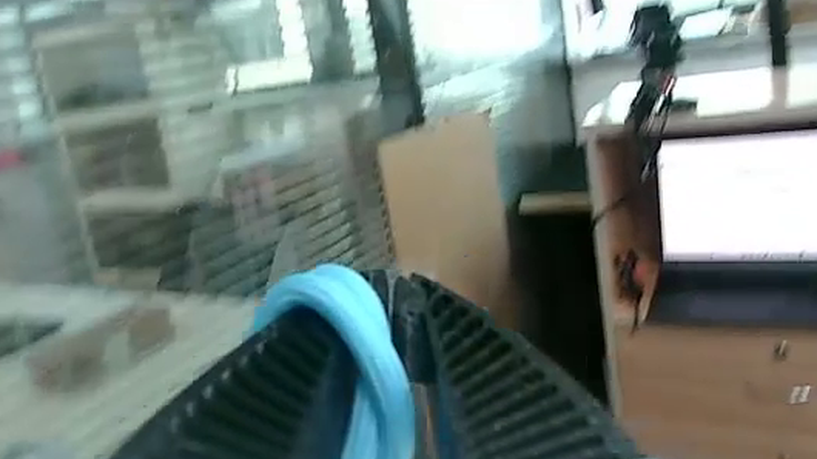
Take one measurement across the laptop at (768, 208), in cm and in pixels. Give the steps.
Actual size ≈ 39.2 cm
Edge pixels: (768, 133), (768, 325)
Size in the image = 325 - 133 = 192 px
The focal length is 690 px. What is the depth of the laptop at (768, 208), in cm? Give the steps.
Depth = focal length · actual size / size in the image = 690 · 39.2 / 192 = 140.9 cm
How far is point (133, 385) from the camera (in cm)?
86.2
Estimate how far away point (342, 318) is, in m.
0.114
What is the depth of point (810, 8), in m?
2.245
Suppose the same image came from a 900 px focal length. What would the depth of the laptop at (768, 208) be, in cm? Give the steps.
Depth = focal length · actual size / size in the image = 900 · 39.2 / 192 = 183.8 cm
